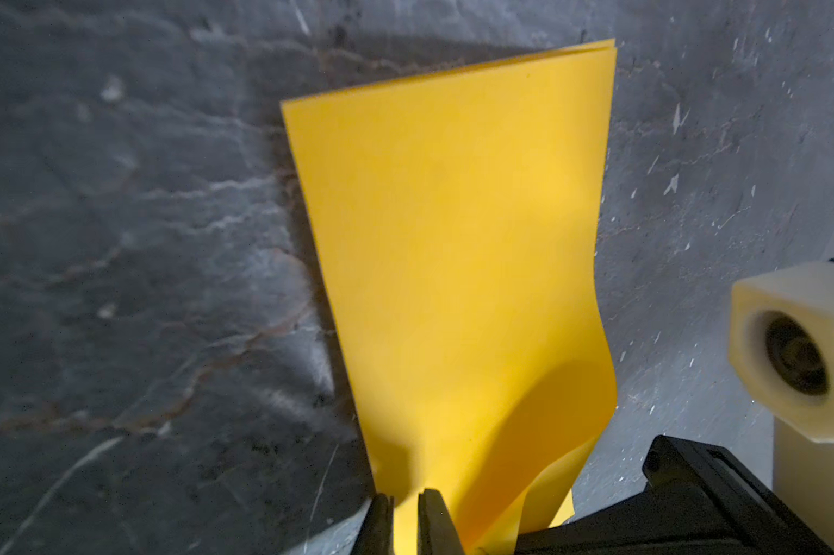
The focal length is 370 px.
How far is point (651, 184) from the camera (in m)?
0.134
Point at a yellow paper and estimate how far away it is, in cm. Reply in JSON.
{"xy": [449, 166], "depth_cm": 7.7}
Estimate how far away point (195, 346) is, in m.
0.061
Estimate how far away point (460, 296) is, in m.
0.091
